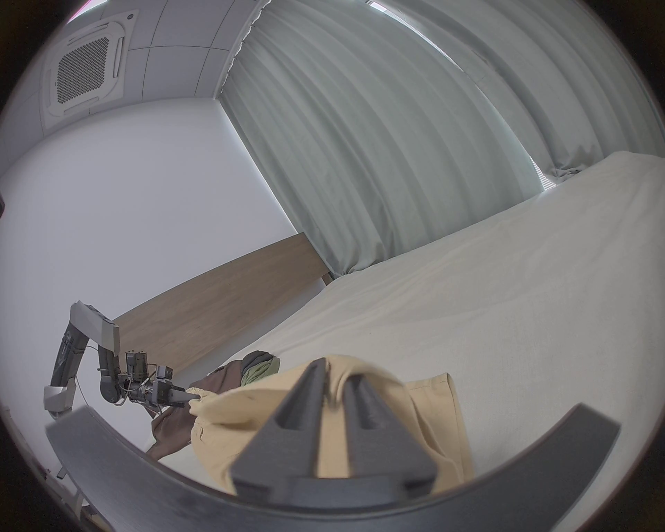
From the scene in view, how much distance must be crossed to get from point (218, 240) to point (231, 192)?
0.42 metres

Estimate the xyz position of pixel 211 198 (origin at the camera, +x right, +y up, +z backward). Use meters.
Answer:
(-0.866, 0.487, -1.099)

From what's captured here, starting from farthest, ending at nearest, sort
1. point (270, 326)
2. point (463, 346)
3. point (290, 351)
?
1. point (270, 326)
2. point (290, 351)
3. point (463, 346)

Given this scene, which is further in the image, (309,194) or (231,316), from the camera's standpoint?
(309,194)

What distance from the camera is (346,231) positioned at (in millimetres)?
1217

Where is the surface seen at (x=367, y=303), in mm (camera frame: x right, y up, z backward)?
(122, -124, -596)

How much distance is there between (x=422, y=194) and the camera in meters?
0.84

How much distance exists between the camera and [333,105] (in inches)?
33.25

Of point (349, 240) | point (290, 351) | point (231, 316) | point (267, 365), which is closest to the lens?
point (267, 365)

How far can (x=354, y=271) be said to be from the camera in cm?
129.7

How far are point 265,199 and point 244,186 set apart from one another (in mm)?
204

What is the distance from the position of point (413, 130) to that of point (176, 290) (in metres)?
1.47

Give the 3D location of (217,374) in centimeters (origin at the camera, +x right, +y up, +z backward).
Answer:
(-37.1, -35.3, -47.1)

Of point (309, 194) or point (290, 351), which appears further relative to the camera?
point (309, 194)

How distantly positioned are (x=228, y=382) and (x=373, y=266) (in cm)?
97.3

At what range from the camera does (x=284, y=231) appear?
1407 millimetres

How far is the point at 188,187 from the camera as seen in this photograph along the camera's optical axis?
3.303 ft

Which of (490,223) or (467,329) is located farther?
(490,223)

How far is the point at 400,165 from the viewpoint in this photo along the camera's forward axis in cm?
82.8

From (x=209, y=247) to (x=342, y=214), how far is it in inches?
35.36

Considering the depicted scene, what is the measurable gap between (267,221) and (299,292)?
606 mm

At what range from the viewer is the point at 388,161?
2.809 ft

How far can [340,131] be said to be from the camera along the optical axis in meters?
0.92
